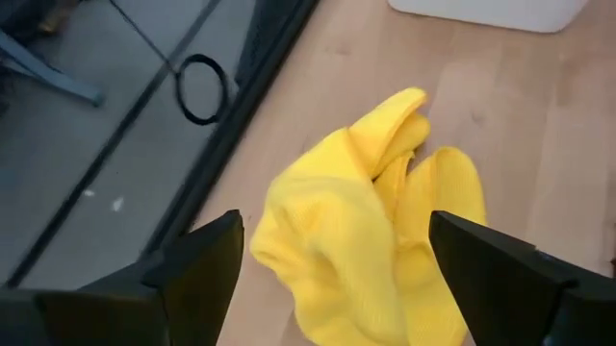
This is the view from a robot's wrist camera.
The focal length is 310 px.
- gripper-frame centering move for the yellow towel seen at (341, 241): right 4 millimetres and down 25 millimetres
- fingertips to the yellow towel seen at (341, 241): 41 millimetres
